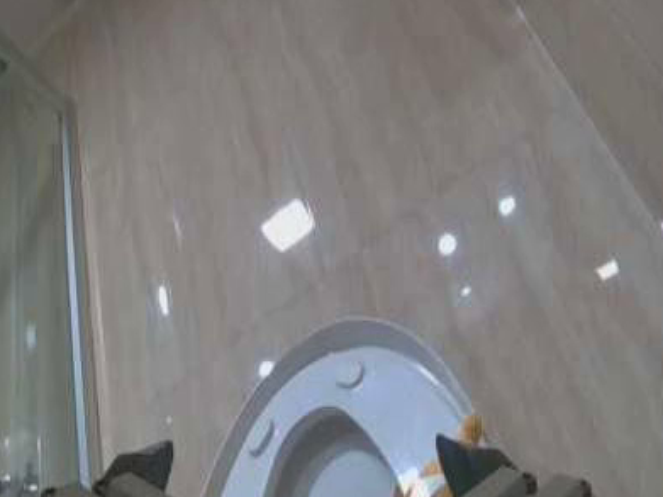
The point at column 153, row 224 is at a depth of 131.6 centimeters.
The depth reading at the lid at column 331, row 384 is 65.2 centimeters.
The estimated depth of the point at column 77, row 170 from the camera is 152.8 centimeters.
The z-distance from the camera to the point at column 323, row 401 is 64.6 centimeters.
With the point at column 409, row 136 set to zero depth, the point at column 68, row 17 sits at 79.9 centimeters.
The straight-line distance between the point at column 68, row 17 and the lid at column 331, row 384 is 167.6 centimeters.
